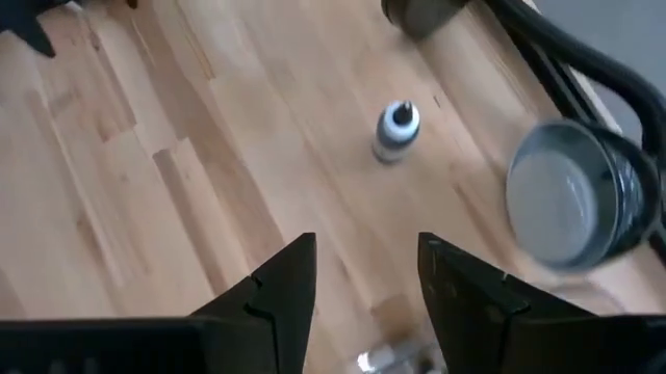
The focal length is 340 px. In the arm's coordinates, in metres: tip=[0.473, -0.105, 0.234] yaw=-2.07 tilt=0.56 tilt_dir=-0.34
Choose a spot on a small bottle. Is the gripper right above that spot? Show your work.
Small bottle: at (399, 125)
Where the gripper would land: (370, 251)
Gap right in the image: about 0.022 m
Gap up in the image: about 0.095 m
Image right, in the arm's axes = (cos(yaw), sin(yaw)) = (cos(-2.07), sin(-2.07)) = (-0.479, -0.878)
Image up, in the arm's axes = (-sin(yaw), cos(yaw)) = (0.878, -0.479)
Move = gap right * image right + gap up * image up = 0.022 * (-0.479, -0.878) + 0.095 * (0.878, -0.479) = (0.073, -0.065) m
New position = tip + move = (0.473, -0.105) + (0.073, -0.065) = (0.546, -0.170) m
Length of the move = sqrt(0.073^2 + (-0.065)^2) = 0.098 m
Lined up (within 0.02 m)? 0.098 >= 0.02, so no
